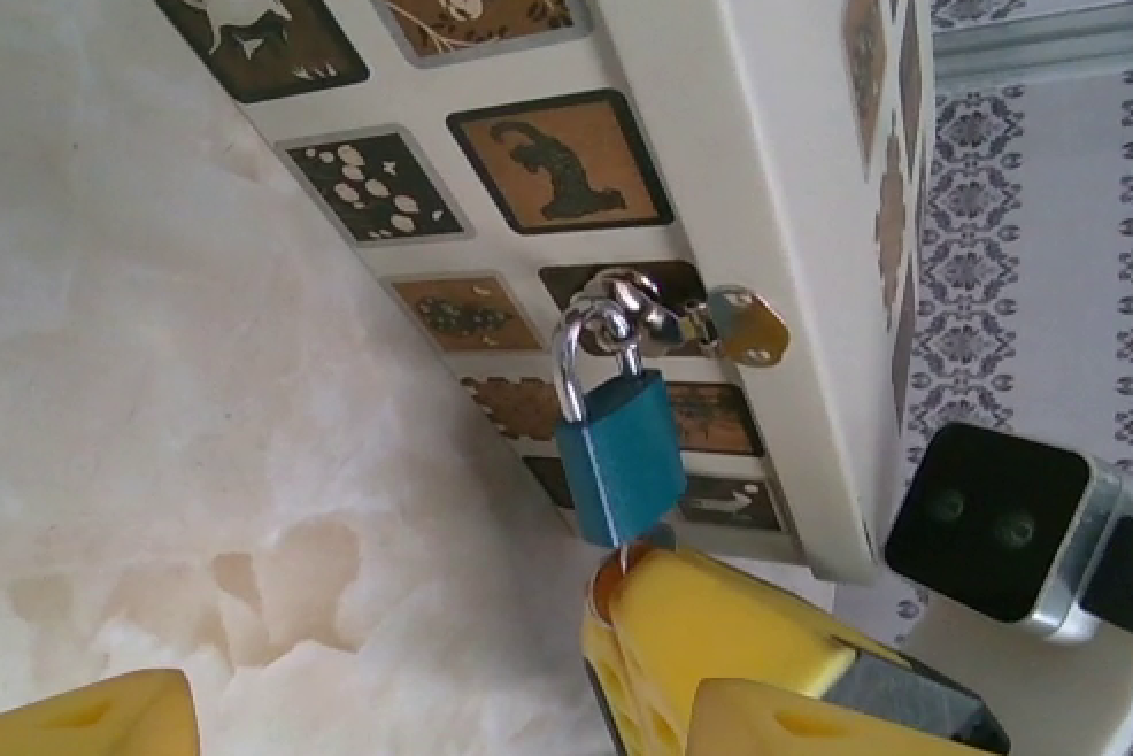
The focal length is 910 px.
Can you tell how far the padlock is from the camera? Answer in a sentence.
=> The depth is 0.155 m.
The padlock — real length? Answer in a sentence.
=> It measures roughly 0.043 m.
